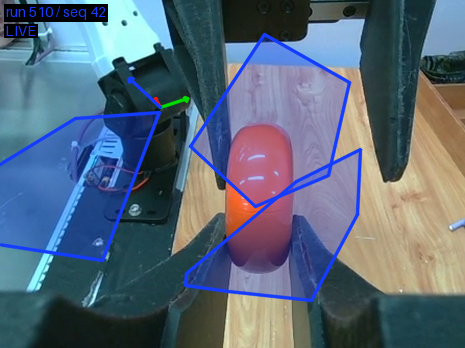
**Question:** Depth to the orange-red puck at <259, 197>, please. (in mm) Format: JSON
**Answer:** {"answer_mm": 113}

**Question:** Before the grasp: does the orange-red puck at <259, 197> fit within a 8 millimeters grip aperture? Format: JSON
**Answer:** {"answer": false}

